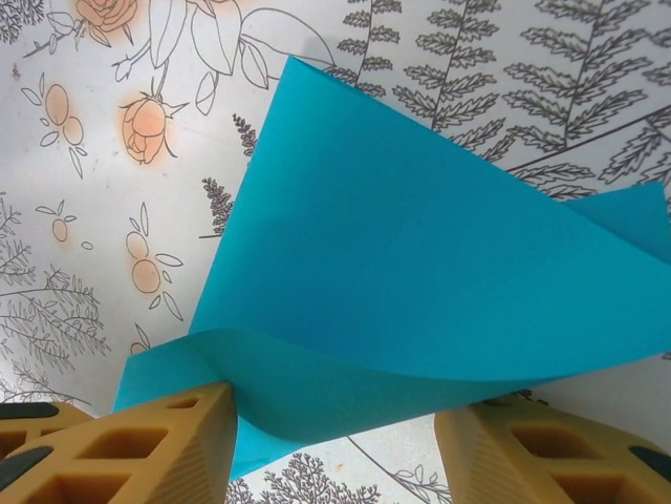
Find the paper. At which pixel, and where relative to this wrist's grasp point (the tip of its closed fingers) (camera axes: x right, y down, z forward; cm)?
[418, 263], offset (1.6, -3.2, -1.2)

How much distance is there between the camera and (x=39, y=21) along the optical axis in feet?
0.407

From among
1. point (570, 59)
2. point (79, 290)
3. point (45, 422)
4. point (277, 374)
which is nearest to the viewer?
point (570, 59)

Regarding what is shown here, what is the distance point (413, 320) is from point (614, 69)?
5.5cm

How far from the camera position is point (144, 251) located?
12.7 cm

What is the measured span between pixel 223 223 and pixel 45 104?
0.078 meters

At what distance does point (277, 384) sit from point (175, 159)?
66 mm

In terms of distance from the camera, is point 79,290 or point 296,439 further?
point 79,290

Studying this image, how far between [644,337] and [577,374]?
15 mm

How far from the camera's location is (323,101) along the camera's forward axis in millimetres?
87

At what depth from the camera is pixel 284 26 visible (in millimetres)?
90

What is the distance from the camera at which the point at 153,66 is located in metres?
0.108

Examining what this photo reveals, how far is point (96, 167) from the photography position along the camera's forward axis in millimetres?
127

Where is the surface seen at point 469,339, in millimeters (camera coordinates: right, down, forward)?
(25, 17, 78)

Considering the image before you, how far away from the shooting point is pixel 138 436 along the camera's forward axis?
2.85 inches

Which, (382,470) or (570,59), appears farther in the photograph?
(382,470)

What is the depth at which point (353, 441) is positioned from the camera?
0.351 feet

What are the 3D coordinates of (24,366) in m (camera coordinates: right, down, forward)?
(-0.136, 0.050, 0.178)
